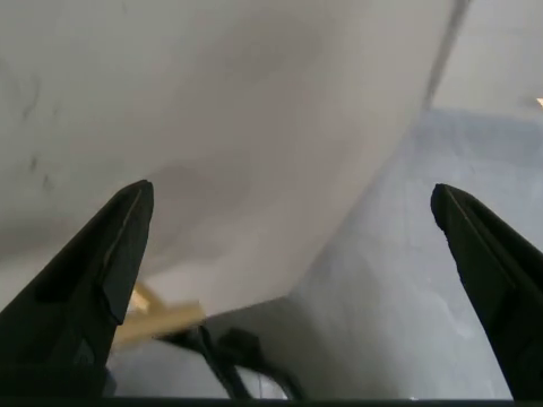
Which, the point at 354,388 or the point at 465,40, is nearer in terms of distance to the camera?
the point at 465,40

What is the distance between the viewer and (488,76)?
0.486 metres

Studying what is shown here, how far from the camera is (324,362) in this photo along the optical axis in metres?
0.714

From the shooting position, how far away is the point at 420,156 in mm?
731

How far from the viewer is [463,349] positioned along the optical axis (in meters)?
0.663

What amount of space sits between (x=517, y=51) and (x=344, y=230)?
1.364 feet

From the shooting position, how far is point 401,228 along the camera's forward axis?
28.37 inches

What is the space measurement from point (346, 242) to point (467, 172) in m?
0.265

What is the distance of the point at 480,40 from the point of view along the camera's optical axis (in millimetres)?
424

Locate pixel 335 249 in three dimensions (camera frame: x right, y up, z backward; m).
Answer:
(0.126, -0.092, -0.742)

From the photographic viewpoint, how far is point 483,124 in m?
0.720

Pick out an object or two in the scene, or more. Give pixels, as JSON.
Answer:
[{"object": "door panel", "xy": [190, 124]}]

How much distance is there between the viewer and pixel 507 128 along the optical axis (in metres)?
0.707

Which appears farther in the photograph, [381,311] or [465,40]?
[381,311]

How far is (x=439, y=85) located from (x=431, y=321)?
1.362ft

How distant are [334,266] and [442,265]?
20.2 cm

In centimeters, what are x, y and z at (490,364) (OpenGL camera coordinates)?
(38.5, -28.4, -65.4)
